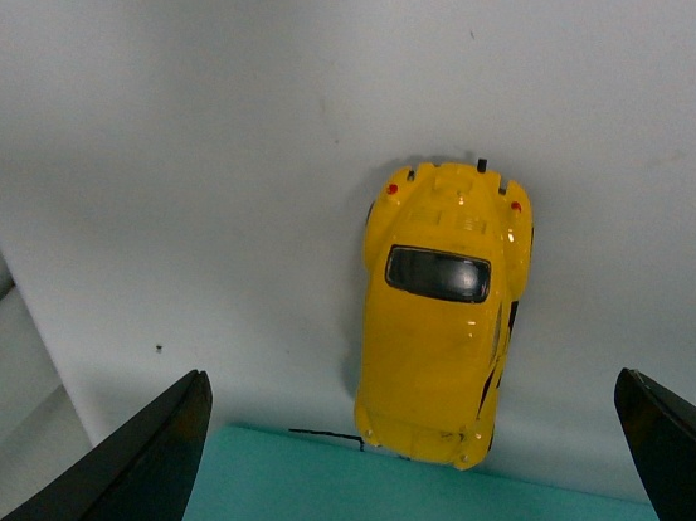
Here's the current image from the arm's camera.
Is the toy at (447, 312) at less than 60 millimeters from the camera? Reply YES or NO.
NO
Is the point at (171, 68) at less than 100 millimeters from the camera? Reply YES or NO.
NO
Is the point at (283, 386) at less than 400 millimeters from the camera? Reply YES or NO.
YES
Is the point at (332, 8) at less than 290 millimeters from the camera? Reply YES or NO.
YES
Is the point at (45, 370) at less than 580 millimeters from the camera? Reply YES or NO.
YES
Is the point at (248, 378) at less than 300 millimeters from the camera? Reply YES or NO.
YES
